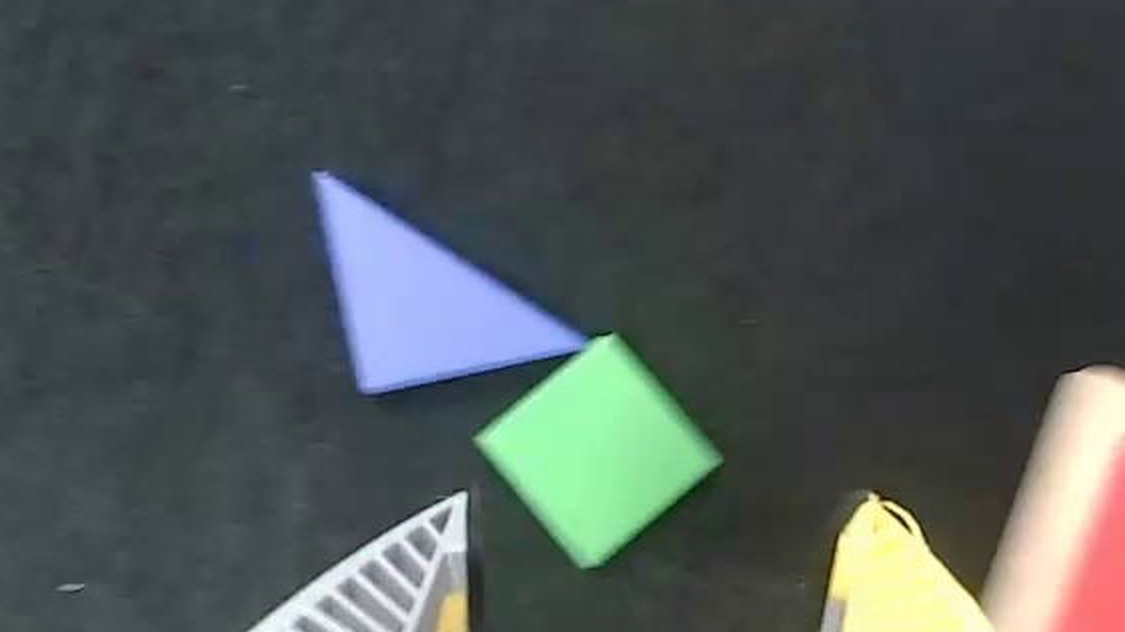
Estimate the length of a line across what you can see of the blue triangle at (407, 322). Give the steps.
Actual span ≈ 3.5 cm
Opposite edges: (364, 390), (452, 252)
Apparent span = √((452 − 364)² + (390 − 252)²) = 164 px
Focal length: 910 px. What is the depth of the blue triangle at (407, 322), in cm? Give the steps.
Depth = focal length × actual span / apparent span = 910 × 3.5 / 164 = 19.4 cm
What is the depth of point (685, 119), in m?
0.196
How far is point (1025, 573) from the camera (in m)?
0.192
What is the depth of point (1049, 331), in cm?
19.6
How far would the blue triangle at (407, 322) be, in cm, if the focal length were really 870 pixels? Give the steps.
Depth = focal length × actual span / apparent span = 870 × 3.5 / 164 = 18.6 cm
